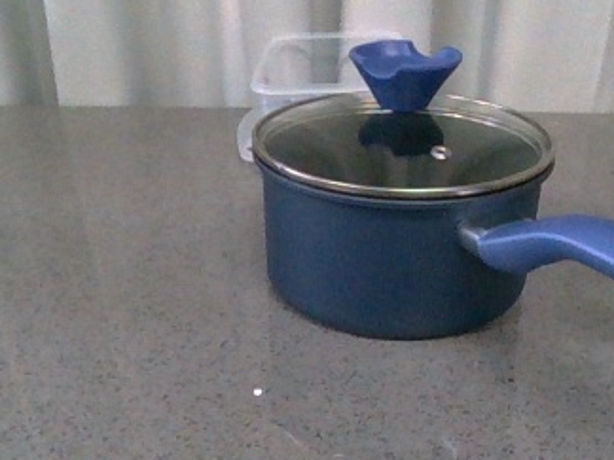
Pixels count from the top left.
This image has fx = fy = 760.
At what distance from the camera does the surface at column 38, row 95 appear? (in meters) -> Somewhere near 0.863 m.
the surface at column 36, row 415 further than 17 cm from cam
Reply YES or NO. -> YES
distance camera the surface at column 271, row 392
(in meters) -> Roughly 0.368 m from the viewpoint.
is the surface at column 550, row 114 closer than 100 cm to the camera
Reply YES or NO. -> YES
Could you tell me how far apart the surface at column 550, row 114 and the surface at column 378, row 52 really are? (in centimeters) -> Estimated: 40.7 cm.
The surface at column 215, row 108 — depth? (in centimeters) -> That's 81.1 cm.
